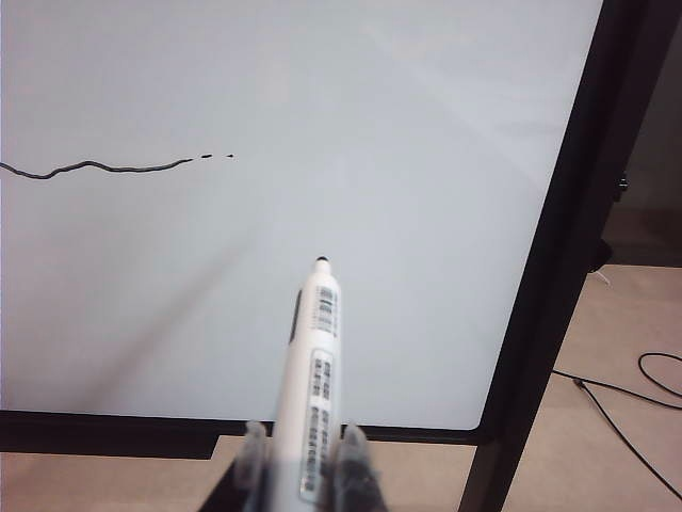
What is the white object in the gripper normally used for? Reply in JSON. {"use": "writing or drawing"}
Roughly how far is the pen near (311, 385) from the whiteboard near (321, 128) in the actual scene? The vector from the pen near (311, 385) to the whiteboard near (321, 128) has a length of 21.1cm.
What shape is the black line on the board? It is a long, wavy line that breaks into dots at its right end.
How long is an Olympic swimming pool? 50 metres
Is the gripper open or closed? The gripper is closed around the marker it is holding.
